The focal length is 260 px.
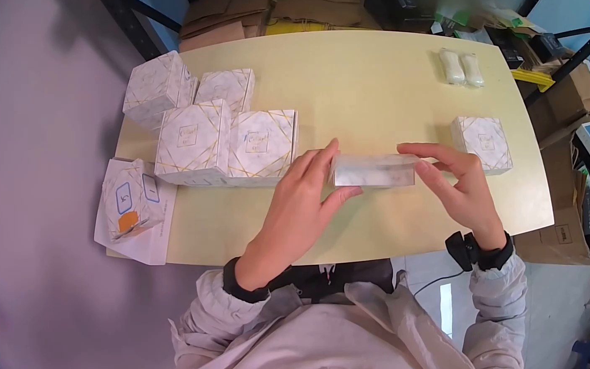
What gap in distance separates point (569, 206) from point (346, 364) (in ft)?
3.44

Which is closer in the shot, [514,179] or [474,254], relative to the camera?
[474,254]

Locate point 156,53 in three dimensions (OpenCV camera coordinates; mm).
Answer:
(-424, -368, 596)

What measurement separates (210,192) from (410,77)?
45.6 cm

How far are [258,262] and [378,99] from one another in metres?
0.36

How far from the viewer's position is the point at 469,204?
9.54 inches

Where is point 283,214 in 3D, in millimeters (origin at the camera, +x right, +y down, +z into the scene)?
(-13, 33, 284)

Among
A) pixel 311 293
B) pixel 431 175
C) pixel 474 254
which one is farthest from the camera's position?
pixel 311 293

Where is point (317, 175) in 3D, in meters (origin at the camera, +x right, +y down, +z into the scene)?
(0.026, -0.010, 0.291)

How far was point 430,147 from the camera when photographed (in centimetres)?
27.8

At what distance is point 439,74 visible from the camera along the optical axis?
1.477 ft

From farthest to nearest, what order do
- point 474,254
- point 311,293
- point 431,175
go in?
point 311,293
point 474,254
point 431,175

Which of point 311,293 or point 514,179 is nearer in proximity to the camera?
point 514,179

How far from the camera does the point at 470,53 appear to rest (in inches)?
17.39

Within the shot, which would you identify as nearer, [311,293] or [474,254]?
[474,254]

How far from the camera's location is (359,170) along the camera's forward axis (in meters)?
0.31

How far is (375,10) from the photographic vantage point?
645mm

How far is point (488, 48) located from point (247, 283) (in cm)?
75.6

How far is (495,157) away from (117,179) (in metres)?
0.68

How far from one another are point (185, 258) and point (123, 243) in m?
0.13

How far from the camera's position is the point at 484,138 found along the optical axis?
1.214 feet

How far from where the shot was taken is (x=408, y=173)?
0.30 meters

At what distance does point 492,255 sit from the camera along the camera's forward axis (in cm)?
25.7
